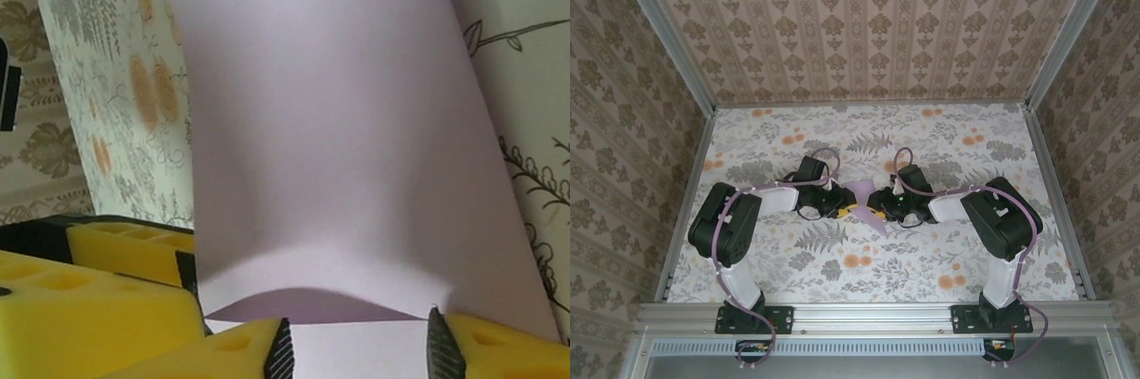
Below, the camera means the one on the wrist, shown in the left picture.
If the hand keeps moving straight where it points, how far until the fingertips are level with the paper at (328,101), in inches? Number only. 1.0
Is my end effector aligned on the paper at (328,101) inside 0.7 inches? No
